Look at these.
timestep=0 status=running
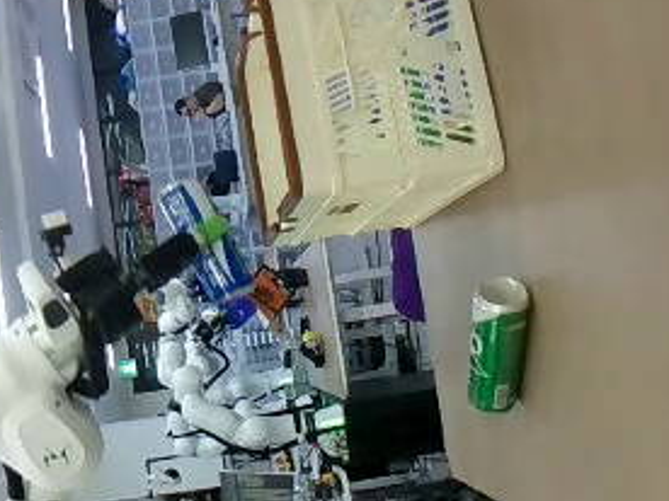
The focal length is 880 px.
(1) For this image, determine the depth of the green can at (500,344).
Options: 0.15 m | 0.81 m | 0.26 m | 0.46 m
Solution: 0.81 m
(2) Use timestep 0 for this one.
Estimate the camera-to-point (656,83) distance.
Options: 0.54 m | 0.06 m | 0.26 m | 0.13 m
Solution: 0.54 m
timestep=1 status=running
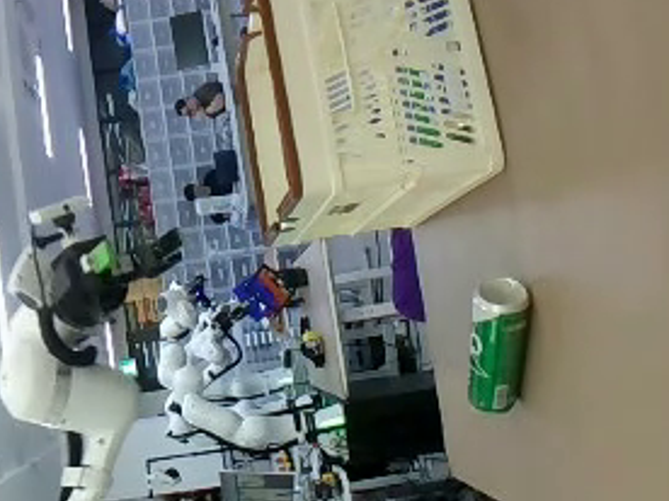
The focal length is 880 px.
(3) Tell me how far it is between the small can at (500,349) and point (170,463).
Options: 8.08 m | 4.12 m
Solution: 4.12 m
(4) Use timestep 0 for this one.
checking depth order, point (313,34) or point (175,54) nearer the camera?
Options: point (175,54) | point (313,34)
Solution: point (313,34)
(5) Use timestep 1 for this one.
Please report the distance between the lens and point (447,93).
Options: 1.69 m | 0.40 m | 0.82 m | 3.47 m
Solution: 0.82 m
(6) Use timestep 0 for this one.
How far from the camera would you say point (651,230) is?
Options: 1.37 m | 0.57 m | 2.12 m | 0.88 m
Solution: 0.57 m
